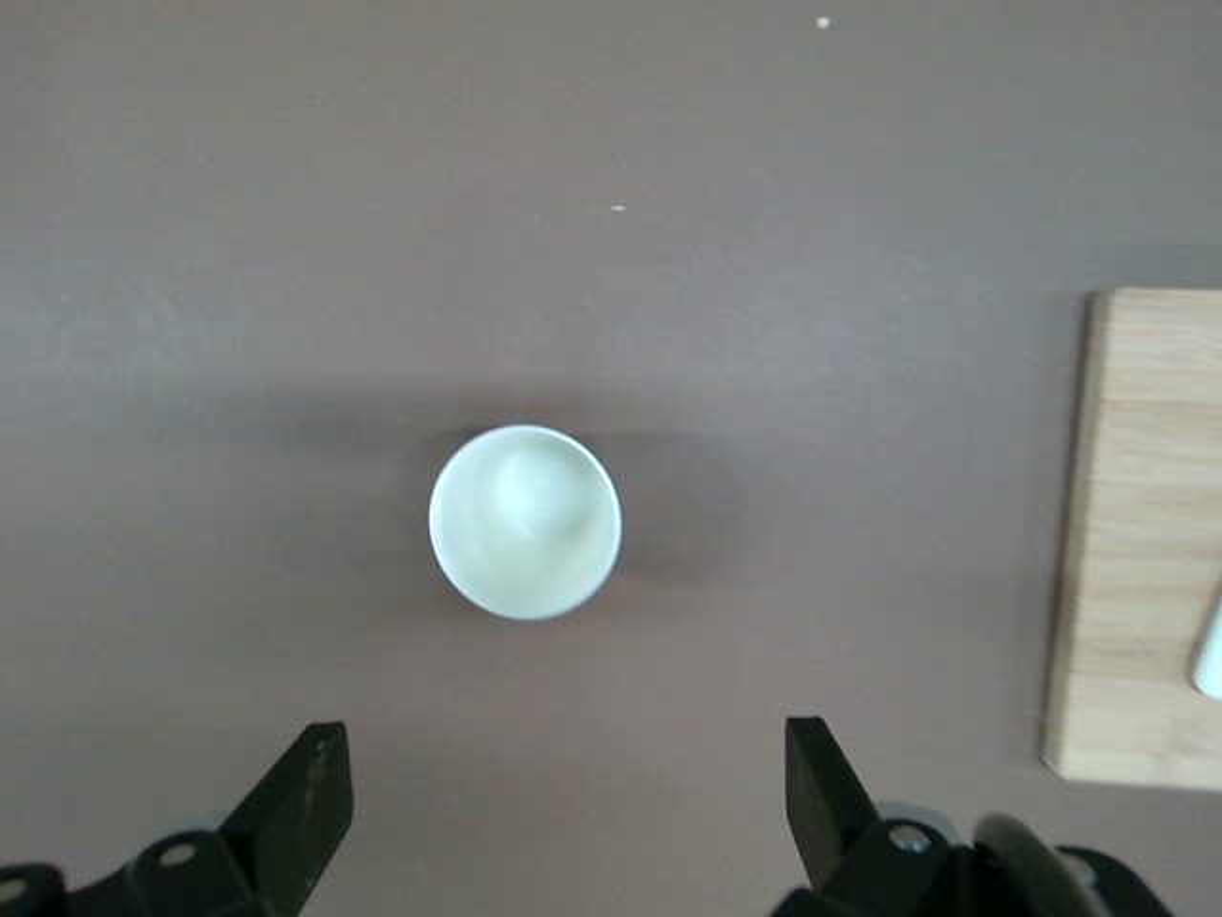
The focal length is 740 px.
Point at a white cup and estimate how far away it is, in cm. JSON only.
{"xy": [524, 507], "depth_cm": 36.9}
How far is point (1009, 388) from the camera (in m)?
0.350
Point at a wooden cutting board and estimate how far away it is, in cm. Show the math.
Position in the image: (1131, 721)
Opposite edges: (1133, 289), (1133, 782)
Apparent size = 782 − 289 = 493 px
Actual size ≈ 23.4 cm
Distance from the camera = focal length × actual size ÷ apparent size = 740 × 23.4 ÷ 493 = 35.1 cm
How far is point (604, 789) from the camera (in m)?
0.384
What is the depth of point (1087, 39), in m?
0.332
